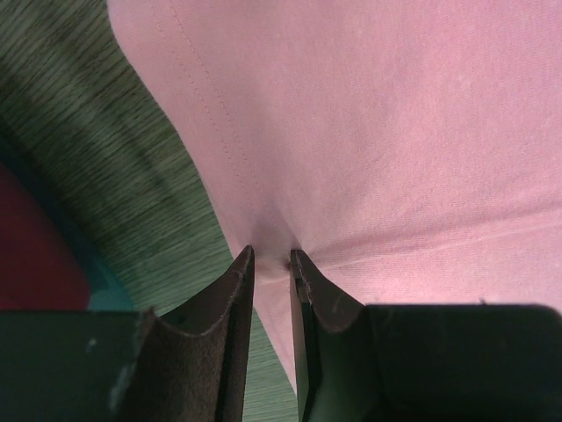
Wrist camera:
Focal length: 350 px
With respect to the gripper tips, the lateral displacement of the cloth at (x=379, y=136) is 3.9 centimetres to the right.
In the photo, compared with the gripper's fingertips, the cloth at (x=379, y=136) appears higher.
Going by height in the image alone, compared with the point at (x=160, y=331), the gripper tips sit higher.
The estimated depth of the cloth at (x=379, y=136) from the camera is 12.5 centimetres.
